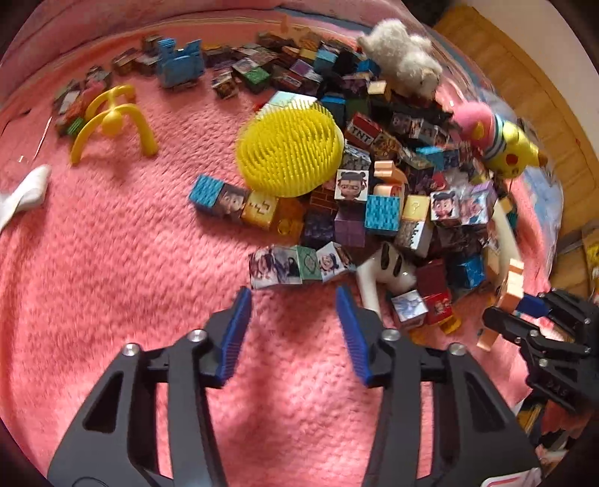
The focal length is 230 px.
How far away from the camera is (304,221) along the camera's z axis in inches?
6.14

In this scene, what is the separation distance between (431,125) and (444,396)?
8.62 inches

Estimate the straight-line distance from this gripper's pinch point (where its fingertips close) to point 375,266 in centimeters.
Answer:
5.6

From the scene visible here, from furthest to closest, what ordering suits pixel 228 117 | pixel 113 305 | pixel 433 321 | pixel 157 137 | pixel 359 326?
pixel 228 117
pixel 157 137
pixel 433 321
pixel 113 305
pixel 359 326

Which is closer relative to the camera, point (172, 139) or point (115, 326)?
point (115, 326)

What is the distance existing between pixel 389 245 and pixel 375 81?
0.650 ft

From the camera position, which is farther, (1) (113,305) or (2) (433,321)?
(2) (433,321)

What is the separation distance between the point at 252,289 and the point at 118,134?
0.615 feet

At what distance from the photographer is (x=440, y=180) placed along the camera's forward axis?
6.10 inches

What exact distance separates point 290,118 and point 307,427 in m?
0.19

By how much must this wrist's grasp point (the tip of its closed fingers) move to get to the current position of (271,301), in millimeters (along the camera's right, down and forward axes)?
(-14, 4, 6)

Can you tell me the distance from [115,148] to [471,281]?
30.4cm

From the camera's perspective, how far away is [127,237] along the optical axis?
0.407 feet

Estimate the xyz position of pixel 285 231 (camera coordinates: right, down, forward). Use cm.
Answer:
(-0.7, -0.4, 15.9)

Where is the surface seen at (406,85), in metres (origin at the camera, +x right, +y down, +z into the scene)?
(0.125, -0.172, 0.197)

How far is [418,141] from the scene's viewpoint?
183 millimetres

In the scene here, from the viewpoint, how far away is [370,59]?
205 mm

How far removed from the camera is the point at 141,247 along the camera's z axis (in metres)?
0.13

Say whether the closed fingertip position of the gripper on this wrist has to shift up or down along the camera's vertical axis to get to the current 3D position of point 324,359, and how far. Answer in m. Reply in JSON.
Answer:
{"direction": "down", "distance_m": 0.038}

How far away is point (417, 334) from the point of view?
141 millimetres

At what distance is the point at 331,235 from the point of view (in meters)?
0.15

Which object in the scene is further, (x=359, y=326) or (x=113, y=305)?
(x=113, y=305)

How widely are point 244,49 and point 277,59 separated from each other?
0.06 meters

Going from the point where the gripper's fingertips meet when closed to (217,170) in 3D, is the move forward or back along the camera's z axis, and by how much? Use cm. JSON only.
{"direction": "forward", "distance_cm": 3.8}

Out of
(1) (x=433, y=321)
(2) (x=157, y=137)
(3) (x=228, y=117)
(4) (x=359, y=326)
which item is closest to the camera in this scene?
(4) (x=359, y=326)

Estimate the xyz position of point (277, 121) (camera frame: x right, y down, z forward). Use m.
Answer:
(-0.012, -0.081, 0.146)

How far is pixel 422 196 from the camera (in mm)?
145
